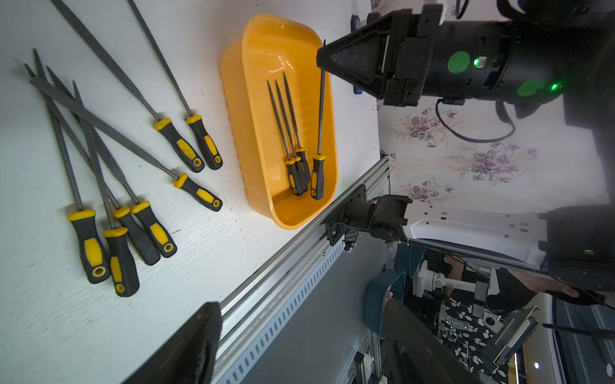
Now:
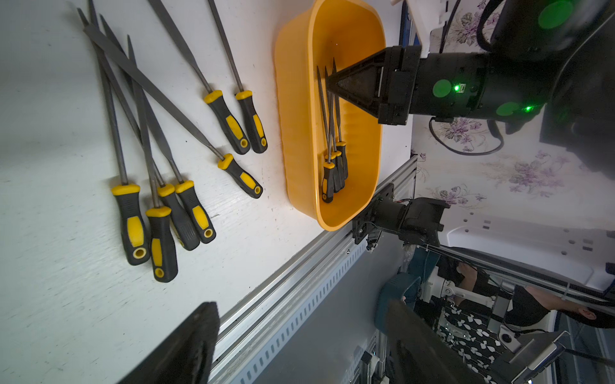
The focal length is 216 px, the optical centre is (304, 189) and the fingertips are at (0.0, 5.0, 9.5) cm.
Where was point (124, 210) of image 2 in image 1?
[81, 233]
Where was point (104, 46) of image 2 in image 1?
[51, 93]
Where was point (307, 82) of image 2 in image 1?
[247, 96]
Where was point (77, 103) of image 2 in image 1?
[29, 144]
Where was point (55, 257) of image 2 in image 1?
[16, 283]
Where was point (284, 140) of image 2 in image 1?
[239, 150]
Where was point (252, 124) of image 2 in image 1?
[205, 144]
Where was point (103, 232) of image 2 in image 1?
[62, 256]
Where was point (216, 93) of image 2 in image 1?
[164, 121]
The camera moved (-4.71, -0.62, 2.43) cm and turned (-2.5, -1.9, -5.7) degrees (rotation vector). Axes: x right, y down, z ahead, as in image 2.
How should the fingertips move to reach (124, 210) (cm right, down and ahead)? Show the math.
Same point in image 1: (81, 233)
Lens distortion: small
Corrected for the turn = (81, 233) rotated by (2.5, 1.9, 5.7) degrees = (94, 201)
Disparity in x = 94 - 124 = -30 px
Pixels from centre = 94 - 304 = -210 px
Depth = (focal length * move right - pixels from centre * move ahead) / disparity = (216 * (-4.71) - (-210) * 2.43) / (-30) = (-1017.36 - (-510.3)) / (-30) = -507.06 / (-30) = 16.9 cm
Right of the camera = (x - centre x) * depth / focal length = (124 - 304) * 16.9 / 216 = -14.1 cm
Down from the camera = (y - centre y) * depth / focal length = (210 - 189) * 16.9 / 216 = 1.6 cm
From the fingertips = (right, down, depth) - fingertips = (-14.1, 1.6, 16.9) - (0.0, 5.0, 9.5) = (-14.1, -3.4, 7.4) cm
Between the fingers? no
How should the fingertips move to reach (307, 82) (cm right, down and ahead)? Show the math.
Same point in image 1: (247, 96)
Lens distortion: small
Corrected for the turn = (247, 96) rotated by (2.5, 1.9, 5.7) degrees = (264, 80)
Disparity in x = 264 - 307 = -43 px
Pixels from centre = 264 - 304 = -40 px
Depth = (focal length * move right - pixels from centre * move ahead) / disparity = (216 * (-4.71) - (-40) * 2.43) / (-43) = (-1017.36 - (-97.2)) / (-43) = -920.16 / (-43) = 21.4 cm
Right of the camera ~ 0.4 cm
Down from the camera ~ -9.9 cm
From the fingertips = (right, down, depth) - fingertips = (0.4, -9.9, 21.4) - (0.0, 5.0, 9.5) = (0.4, -14.9, 11.9) cm
Between the fingers? no
